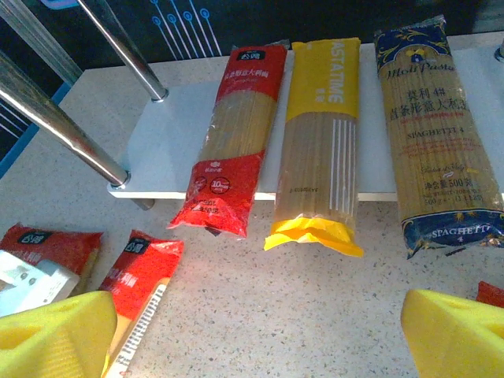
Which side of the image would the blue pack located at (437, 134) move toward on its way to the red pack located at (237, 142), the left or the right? left
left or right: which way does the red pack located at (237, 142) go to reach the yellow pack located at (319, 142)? right
